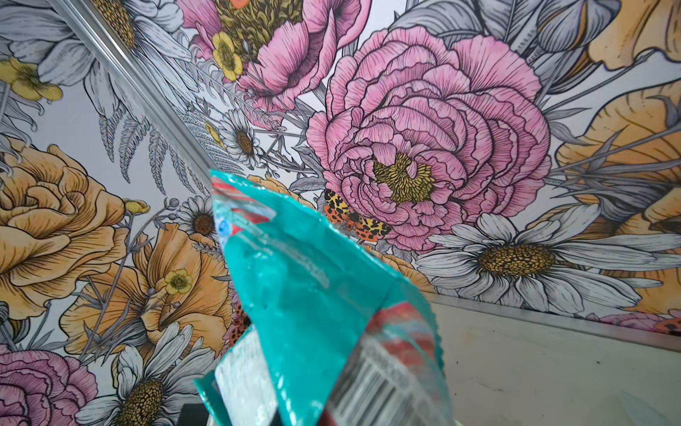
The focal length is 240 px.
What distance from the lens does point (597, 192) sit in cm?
27.9

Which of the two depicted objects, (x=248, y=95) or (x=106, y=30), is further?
(x=106, y=30)

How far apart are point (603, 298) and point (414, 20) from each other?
46.9cm

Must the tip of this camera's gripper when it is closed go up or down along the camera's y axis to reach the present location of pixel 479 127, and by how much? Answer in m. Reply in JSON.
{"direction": "up", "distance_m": 0.158}

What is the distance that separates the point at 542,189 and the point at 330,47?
0.319 m

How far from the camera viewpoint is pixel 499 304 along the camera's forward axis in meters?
0.481

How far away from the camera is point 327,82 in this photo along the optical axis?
1.096ft

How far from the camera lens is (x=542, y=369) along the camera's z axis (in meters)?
0.386

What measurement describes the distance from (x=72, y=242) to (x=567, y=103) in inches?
29.14

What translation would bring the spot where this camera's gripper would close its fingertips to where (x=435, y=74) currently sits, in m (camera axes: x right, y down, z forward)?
(0.115, -0.209, 0.178)

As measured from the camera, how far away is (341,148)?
0.397 metres

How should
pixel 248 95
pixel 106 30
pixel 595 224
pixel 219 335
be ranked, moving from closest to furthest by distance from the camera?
pixel 595 224
pixel 248 95
pixel 106 30
pixel 219 335

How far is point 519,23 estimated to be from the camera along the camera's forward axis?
0.218m

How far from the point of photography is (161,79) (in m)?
0.471

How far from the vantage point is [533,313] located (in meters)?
0.446

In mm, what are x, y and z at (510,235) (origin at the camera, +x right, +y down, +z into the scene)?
(271, 18, 367)

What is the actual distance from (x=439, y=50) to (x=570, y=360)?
1.564ft

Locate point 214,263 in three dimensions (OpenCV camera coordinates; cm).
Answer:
(-31.6, 10.1, 62.8)

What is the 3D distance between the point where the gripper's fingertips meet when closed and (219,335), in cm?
66.9

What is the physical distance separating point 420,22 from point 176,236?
1.955 ft

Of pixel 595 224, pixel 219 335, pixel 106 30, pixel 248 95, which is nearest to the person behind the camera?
pixel 595 224

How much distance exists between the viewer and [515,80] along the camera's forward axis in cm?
24.6

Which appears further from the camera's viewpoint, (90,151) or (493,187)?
(90,151)

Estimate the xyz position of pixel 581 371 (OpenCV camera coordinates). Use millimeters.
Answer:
(381, 213, 367)

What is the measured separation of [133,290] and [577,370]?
81.0cm

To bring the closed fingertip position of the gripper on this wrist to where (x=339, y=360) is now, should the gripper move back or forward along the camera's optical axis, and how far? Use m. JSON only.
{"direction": "back", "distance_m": 0.029}

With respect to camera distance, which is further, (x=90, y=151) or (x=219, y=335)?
(x=219, y=335)
